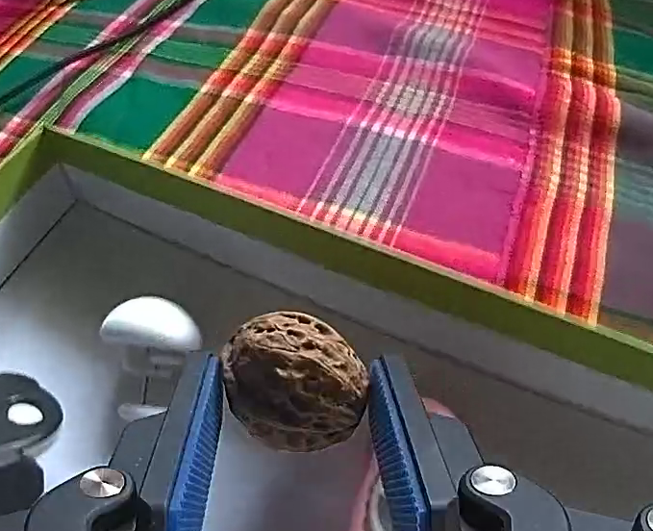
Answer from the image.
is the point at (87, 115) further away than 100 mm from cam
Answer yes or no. yes
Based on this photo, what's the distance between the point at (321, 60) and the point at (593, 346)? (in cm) 16.0 cm
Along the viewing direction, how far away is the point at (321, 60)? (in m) 0.230 m
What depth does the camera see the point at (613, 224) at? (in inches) 7.0 in
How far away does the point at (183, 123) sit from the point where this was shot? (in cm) 21.2 cm
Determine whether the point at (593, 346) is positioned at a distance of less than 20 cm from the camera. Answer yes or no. yes
